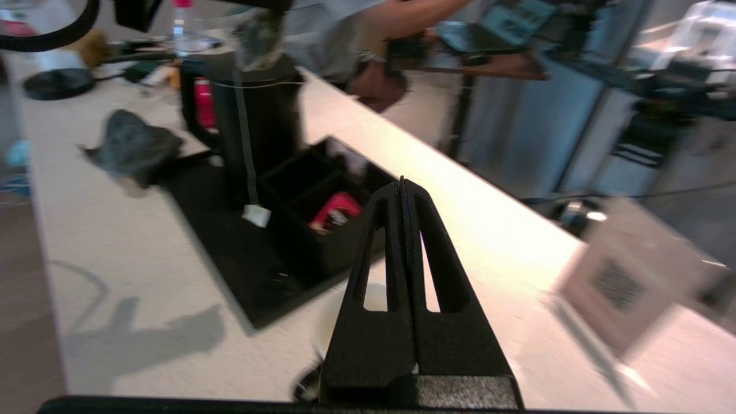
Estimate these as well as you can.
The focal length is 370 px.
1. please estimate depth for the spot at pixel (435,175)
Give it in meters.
0.632
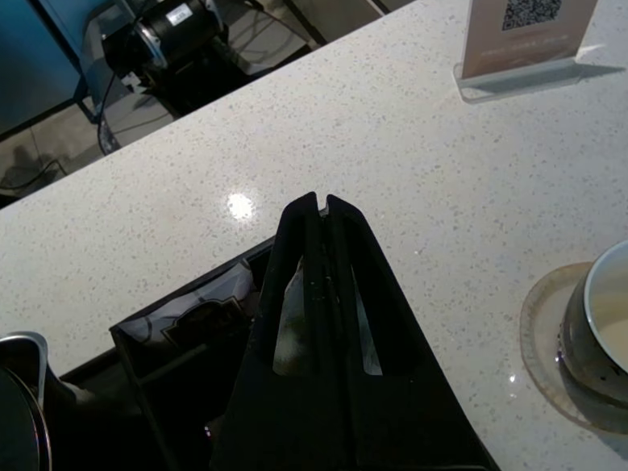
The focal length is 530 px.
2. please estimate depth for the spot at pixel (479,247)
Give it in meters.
0.417
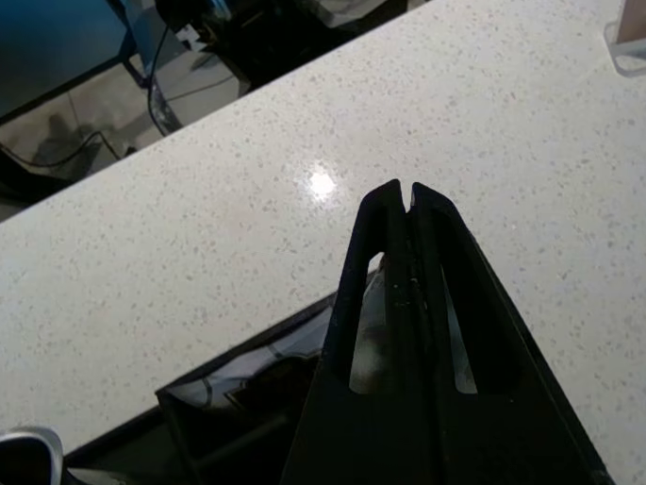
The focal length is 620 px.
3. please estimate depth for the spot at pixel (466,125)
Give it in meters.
0.418
